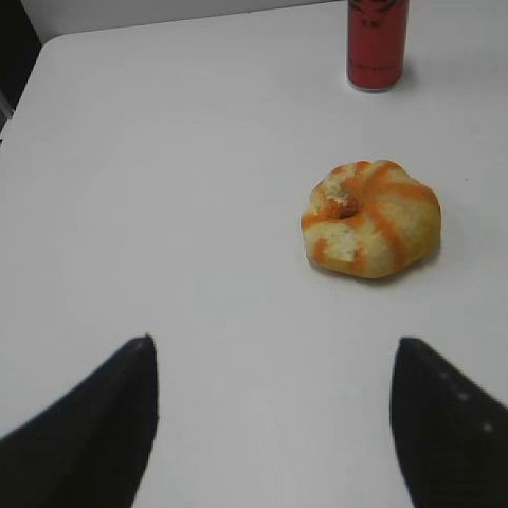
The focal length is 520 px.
What's the depth to the croissant?
~33.8 centimetres
Operator question: is the croissant to the gripper's left in this view? (Y/N)
N
